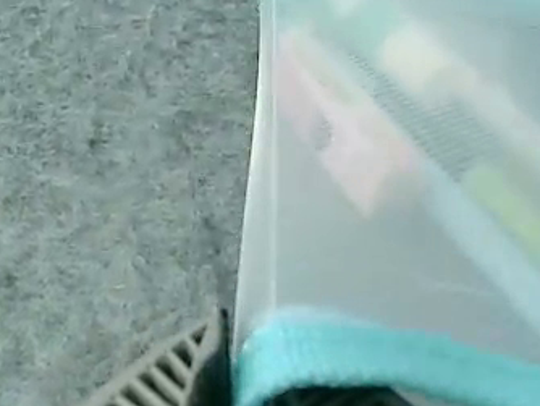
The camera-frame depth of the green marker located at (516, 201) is 22cm.
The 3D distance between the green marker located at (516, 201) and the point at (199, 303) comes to 10cm.
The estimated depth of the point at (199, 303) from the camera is 21cm.
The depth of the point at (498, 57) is 26cm.
